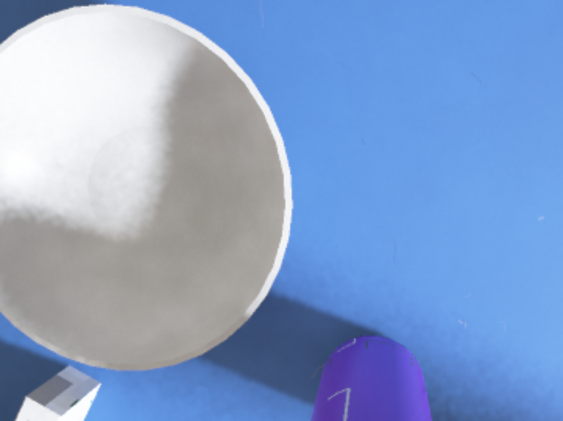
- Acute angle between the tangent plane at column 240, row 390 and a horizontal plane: 0 deg
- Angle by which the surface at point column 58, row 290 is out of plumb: 39 deg
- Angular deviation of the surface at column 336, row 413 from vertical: 0 deg
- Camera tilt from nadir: 11 deg
